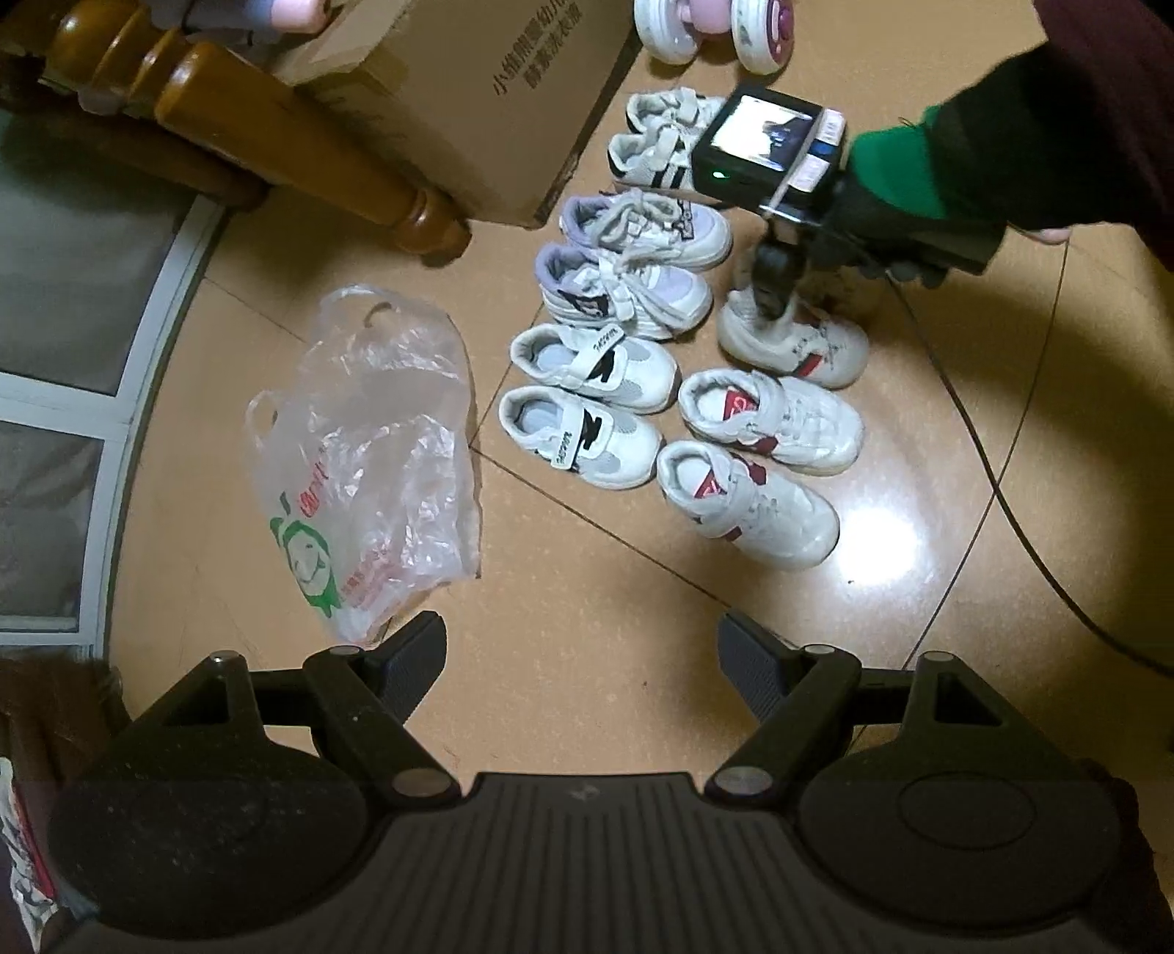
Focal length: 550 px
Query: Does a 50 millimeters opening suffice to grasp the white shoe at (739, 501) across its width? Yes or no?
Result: No.
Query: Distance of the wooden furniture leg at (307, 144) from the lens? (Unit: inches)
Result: 15.2 inches.
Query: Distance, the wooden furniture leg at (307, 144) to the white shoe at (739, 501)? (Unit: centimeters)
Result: 49.9 centimeters.
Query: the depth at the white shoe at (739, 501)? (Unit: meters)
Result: 0.412 meters.
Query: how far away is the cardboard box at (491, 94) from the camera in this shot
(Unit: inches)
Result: 16.8 inches.
